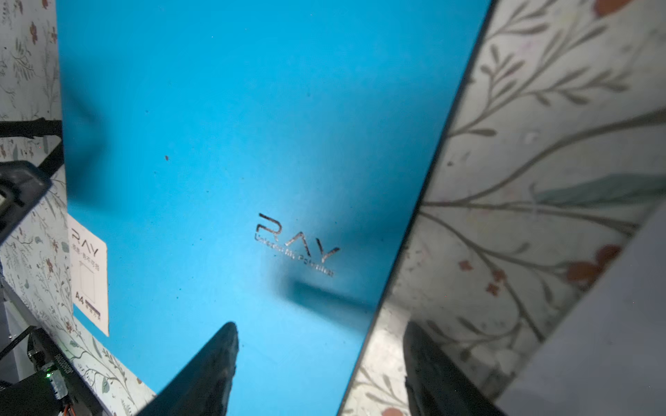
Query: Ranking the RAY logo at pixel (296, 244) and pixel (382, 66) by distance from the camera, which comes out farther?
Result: the RAY logo at pixel (296, 244)
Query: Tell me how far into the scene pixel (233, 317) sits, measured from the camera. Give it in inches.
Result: about 5.0 in
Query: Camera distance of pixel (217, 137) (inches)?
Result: about 4.4 in
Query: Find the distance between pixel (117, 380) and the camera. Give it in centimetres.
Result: about 24.8 cm
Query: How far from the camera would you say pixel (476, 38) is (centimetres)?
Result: about 7.1 cm
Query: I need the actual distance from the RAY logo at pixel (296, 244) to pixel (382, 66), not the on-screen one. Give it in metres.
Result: about 0.073 m
